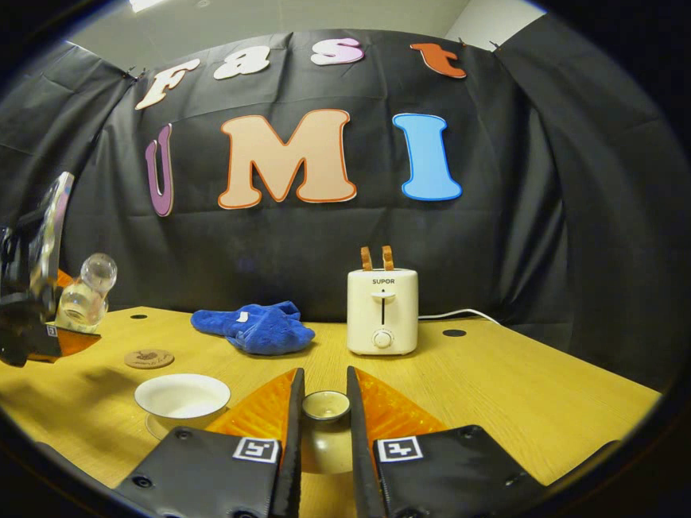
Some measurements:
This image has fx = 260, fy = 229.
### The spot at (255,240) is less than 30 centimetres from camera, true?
Nope

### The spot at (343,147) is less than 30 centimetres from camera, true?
Nope

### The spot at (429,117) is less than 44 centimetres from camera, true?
Nope

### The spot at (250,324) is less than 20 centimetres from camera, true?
Nope

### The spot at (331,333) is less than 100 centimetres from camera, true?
Yep

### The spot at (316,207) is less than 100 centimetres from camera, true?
Yep

